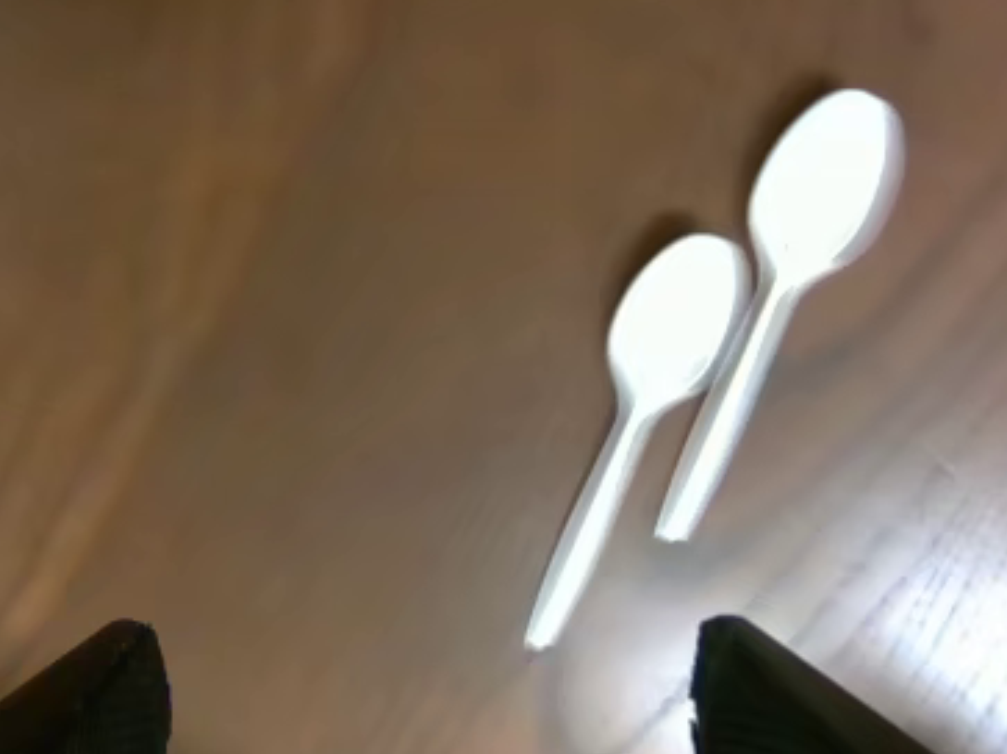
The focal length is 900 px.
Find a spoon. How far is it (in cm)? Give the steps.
Position in the image: (830, 173)
Edges: (655, 529), (872, 95)
Size in the image = √((872 − 655)² + (529 − 95)²) = 485 px
Real size ≈ 17.0 cm
Distance = focal length × real size / size in the image = 900 × 17.0 / 485 = 31.5 cm
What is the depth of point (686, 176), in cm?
31.9
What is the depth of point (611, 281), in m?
0.33
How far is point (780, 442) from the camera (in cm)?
32.6
